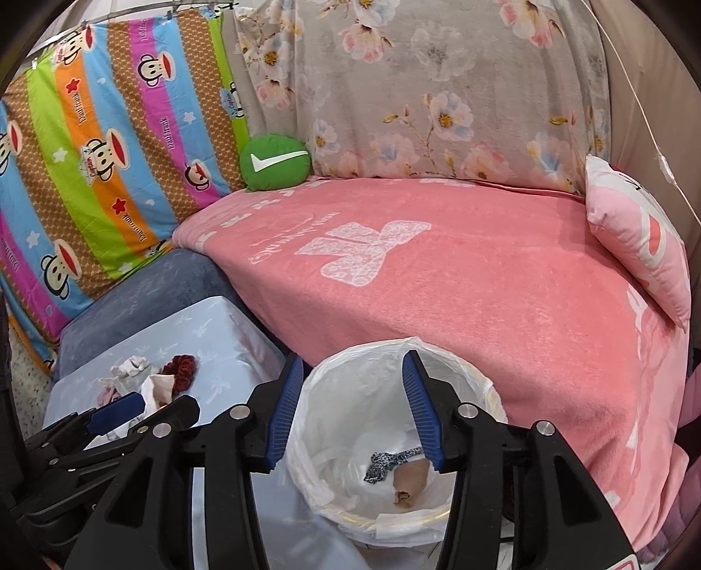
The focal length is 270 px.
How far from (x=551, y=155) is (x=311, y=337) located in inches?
32.67

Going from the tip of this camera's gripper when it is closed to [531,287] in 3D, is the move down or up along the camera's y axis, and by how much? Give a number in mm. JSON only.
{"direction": "up", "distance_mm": 49}

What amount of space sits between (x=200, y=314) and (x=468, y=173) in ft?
2.920

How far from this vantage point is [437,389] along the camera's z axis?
91mm

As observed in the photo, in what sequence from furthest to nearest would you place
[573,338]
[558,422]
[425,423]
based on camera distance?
[573,338] → [558,422] → [425,423]

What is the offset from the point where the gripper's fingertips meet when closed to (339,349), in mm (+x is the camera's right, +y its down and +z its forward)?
(-23, 60, 351)

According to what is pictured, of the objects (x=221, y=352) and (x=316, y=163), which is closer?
(x=221, y=352)

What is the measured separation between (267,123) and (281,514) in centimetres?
144.3

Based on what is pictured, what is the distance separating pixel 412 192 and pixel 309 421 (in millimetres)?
710

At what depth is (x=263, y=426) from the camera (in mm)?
75

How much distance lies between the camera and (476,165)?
0.750 metres

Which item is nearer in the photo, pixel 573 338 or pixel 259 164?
pixel 573 338

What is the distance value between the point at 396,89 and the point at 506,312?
2.654ft

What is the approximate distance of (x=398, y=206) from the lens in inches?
27.67

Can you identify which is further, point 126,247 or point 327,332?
point 126,247

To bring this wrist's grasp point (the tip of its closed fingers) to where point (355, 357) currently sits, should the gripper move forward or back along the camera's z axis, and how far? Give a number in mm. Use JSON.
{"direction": "forward", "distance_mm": 232}

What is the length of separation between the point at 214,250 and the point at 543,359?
837 millimetres

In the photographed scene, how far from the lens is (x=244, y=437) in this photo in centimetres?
7.1

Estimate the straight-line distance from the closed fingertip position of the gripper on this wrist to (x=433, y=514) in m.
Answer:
0.183

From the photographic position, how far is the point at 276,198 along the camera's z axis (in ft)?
3.253

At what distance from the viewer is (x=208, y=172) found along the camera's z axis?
100.8 centimetres

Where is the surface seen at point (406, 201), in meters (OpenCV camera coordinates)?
(0.155, -0.267, 0.729)

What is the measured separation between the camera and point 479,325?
0.330 meters

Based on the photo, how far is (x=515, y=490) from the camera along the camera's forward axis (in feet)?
0.184

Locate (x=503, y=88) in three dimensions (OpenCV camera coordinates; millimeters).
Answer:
(433, -590, 515)

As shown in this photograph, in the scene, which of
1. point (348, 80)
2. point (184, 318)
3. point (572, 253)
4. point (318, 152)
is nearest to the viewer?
point (572, 253)

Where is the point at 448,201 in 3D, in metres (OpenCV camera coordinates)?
(0.262, -0.254, 0.677)
